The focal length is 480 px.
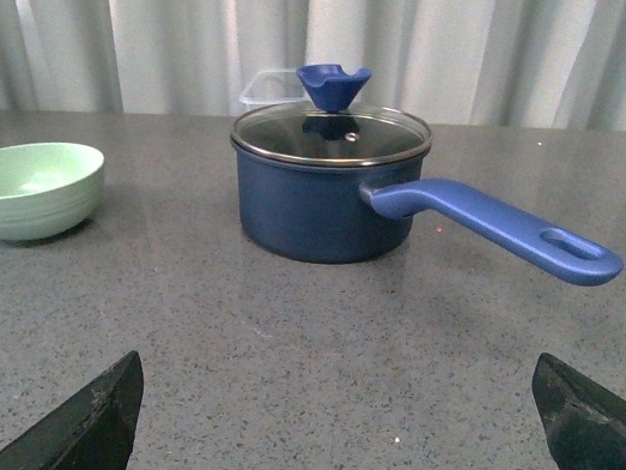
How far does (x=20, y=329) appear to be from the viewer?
1.012ft

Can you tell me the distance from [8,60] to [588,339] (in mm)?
917

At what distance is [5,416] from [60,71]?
694 millimetres

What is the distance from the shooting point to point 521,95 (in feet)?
2.596

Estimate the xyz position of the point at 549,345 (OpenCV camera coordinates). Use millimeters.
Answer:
(156, 73, 316)

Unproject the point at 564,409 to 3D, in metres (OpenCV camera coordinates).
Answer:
(0.047, 0.033, 0.090)

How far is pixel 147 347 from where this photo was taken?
0.981 feet

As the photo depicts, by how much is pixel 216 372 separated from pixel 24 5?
28.99 inches

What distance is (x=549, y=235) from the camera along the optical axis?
0.243 metres

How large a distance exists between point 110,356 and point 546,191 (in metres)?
0.490

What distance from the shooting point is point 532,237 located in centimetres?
24.0

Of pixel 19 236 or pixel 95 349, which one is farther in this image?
pixel 19 236

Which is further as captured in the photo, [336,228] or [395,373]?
[336,228]

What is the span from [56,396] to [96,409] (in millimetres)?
222

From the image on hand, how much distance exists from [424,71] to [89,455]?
2.521ft

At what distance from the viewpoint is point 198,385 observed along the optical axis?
271mm

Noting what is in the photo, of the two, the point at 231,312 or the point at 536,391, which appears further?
the point at 231,312

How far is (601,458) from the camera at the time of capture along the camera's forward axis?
8.1cm

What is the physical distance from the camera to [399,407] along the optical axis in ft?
0.866

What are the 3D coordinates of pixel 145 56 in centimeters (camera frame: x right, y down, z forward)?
(-27.0, -28.6, 76.6)

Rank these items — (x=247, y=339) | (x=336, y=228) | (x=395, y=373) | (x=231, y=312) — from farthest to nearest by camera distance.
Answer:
1. (x=336, y=228)
2. (x=231, y=312)
3. (x=247, y=339)
4. (x=395, y=373)

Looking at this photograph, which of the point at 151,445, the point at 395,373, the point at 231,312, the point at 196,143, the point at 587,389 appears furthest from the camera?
the point at 196,143

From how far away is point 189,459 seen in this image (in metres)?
0.228
